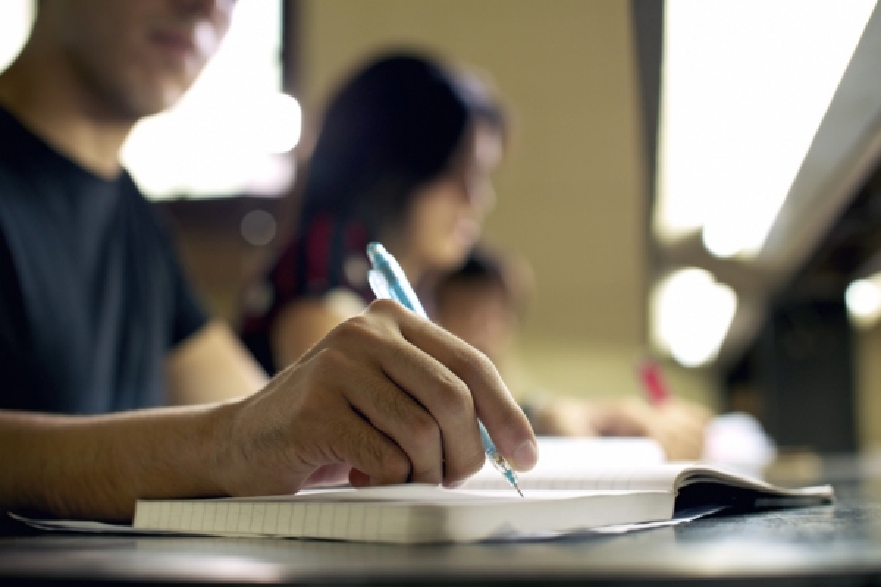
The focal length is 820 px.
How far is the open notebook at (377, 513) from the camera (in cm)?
36.9
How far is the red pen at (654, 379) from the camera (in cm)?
130.1
